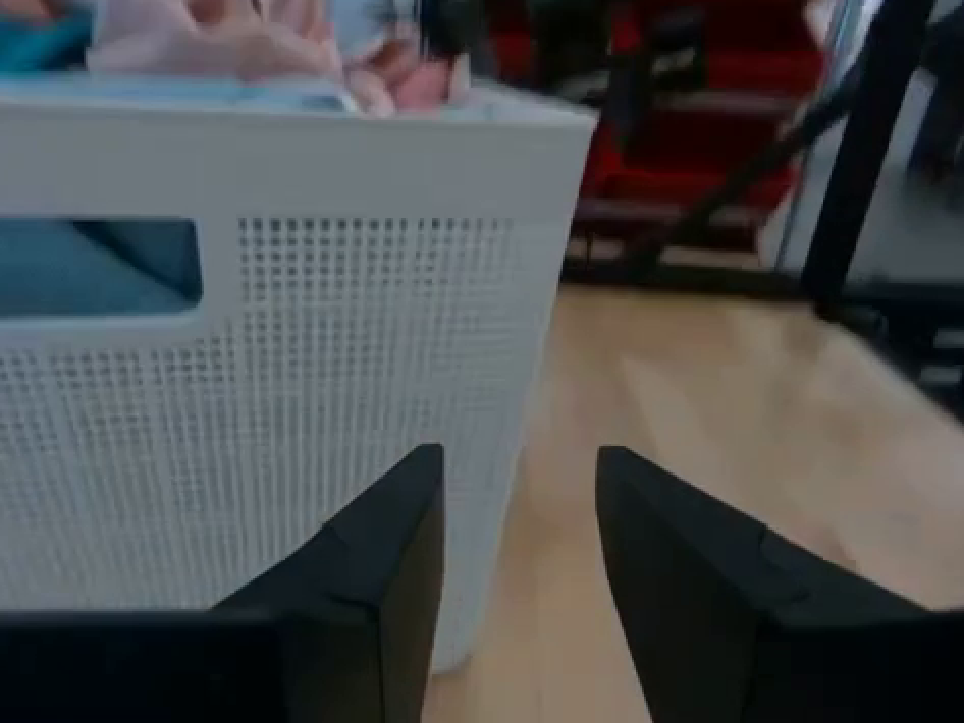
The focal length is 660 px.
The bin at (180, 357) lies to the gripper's left.
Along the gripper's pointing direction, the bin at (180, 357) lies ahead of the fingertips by 0.069 metres.
